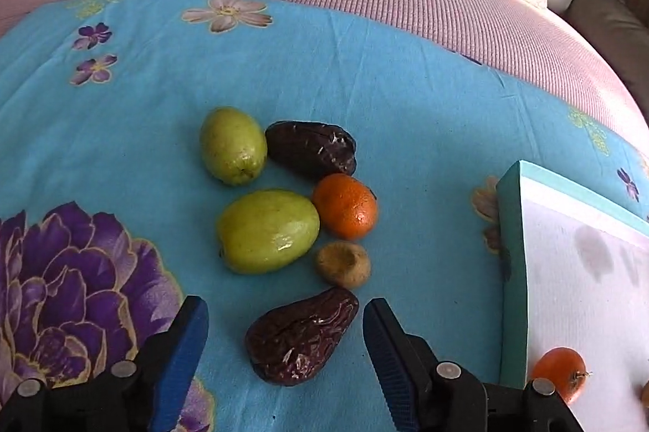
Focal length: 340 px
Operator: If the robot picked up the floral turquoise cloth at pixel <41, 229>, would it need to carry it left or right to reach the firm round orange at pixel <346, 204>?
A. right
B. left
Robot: A
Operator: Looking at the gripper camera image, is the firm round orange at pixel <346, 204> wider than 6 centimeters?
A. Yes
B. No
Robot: B
